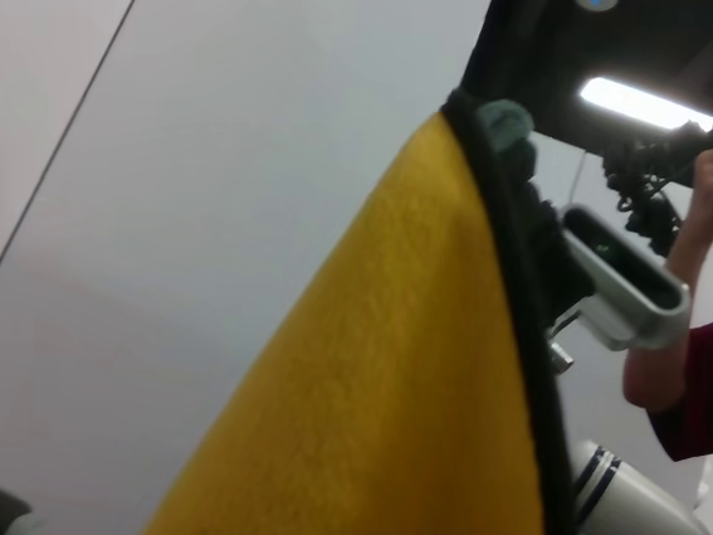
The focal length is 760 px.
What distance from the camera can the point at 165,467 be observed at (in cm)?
76.3

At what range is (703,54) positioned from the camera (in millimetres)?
3916

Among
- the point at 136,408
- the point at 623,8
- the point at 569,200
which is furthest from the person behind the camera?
the point at 623,8

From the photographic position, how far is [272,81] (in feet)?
2.858

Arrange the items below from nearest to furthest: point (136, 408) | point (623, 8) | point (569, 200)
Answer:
1. point (136, 408)
2. point (569, 200)
3. point (623, 8)

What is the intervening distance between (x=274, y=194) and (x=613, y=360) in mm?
837

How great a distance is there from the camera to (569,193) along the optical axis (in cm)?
153.8

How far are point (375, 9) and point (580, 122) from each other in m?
3.514

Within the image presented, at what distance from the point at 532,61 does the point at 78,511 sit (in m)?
3.882

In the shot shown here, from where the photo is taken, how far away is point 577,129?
13.713 feet

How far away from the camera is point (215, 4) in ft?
2.891

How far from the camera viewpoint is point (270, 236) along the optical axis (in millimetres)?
832

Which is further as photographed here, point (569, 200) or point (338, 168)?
point (569, 200)

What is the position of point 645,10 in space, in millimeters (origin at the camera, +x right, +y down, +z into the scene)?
(1433, -1275, 3856)

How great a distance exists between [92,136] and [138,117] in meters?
0.053

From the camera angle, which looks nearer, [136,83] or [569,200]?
[136,83]

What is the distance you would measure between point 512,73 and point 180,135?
11.612ft

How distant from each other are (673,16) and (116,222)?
3.687 m

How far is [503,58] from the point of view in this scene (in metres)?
4.029

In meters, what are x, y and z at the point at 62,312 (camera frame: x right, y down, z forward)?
(-0.301, 0.046, 0.785)

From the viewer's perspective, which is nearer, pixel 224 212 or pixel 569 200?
pixel 224 212

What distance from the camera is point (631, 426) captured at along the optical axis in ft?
4.534

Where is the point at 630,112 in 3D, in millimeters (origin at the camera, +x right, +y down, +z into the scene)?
(1427, -808, 4048)
